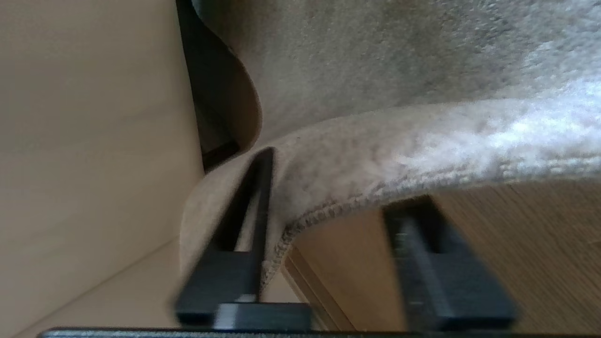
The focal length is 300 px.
1. is pixel [54, 144] behind pixel [530, 226] depth-wise
Answer yes or no.
Yes
2. is pixel [25, 294] behind pixel [80, 110] depth-wise
Answer yes or no.
Yes
3. is pixel [21, 103] behind pixel [47, 250] depth-wise
Answer yes or no.
No
4. Range to pixel [82, 97], in centimeters? Roughly is fine.
27 cm
5. Give an estimate of the distance between pixel [21, 103] and pixel [54, 144]. In centimeters, please. Roughly is fine.
6 cm
6. what's the real distance pixel [47, 250] to pixel [25, 294]
In centimeters, please. Roughly is fine.
14 cm
